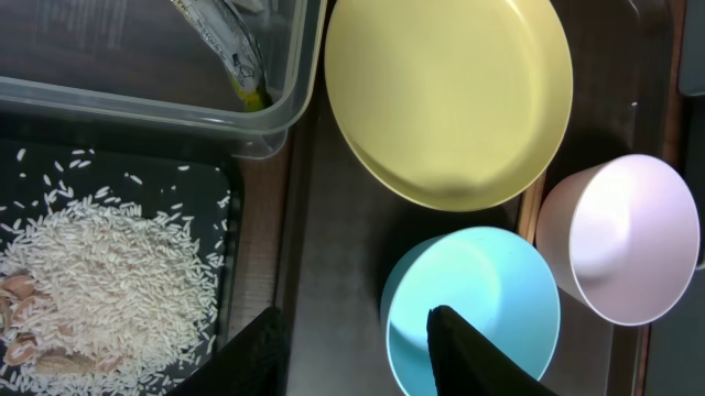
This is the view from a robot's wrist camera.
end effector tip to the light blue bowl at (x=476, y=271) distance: 0.188 m.
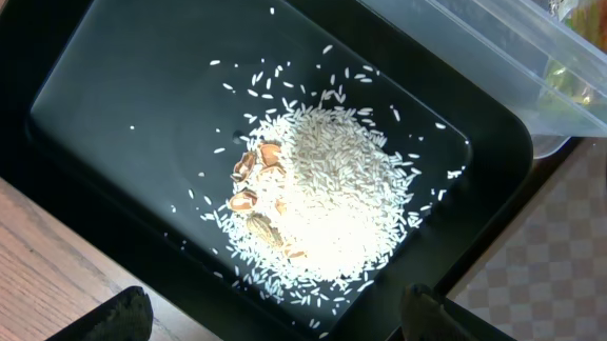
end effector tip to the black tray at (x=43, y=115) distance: 0.214 m.
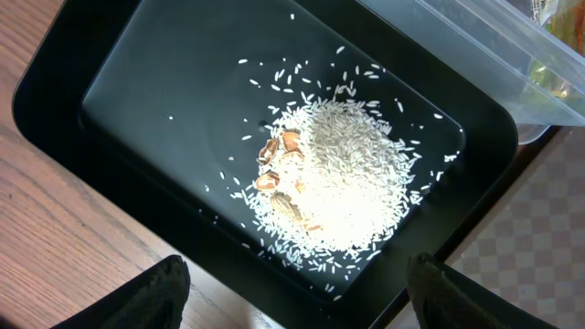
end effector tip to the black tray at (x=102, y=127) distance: 0.206 m.
